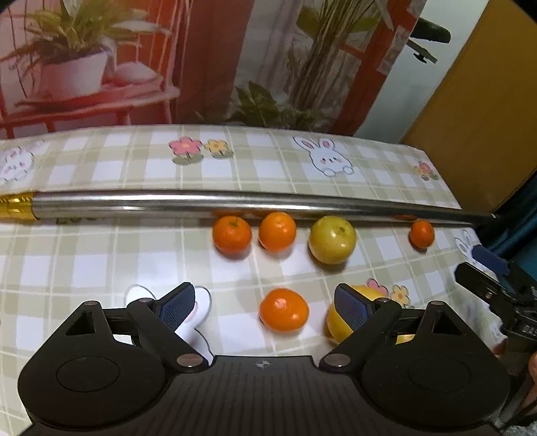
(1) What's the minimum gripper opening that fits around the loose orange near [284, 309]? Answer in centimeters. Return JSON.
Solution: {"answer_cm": 4}
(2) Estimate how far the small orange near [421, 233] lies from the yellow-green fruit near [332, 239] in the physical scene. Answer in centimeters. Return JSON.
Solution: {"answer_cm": 15}
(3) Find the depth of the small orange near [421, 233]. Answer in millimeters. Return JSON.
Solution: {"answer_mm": 269}
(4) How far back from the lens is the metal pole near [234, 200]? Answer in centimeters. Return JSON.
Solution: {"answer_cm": 22}
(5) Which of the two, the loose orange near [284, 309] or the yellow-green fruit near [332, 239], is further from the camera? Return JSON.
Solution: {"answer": "yellow-green fruit"}
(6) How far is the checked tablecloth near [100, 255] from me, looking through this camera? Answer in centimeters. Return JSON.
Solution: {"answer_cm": 18}
